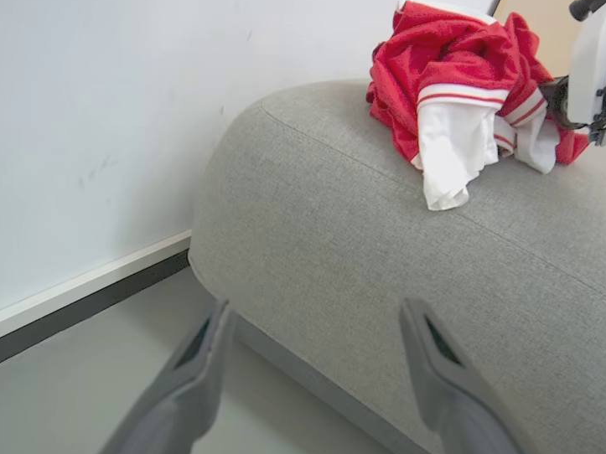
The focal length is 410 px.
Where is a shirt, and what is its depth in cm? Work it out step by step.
Location: (458, 70)
Endpoints: (387, 127), (535, 57)
Apparent size = sqrt((535 - 387)^2 + (127 - 57)^2) = 164 px
True size ≈ 14.5 cm
Distance from the camera = focal length * true size / apparent size = 410 * 14.5 / 164 = 36.2 cm
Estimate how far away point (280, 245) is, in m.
0.408
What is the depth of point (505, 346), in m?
0.331
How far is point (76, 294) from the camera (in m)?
0.497
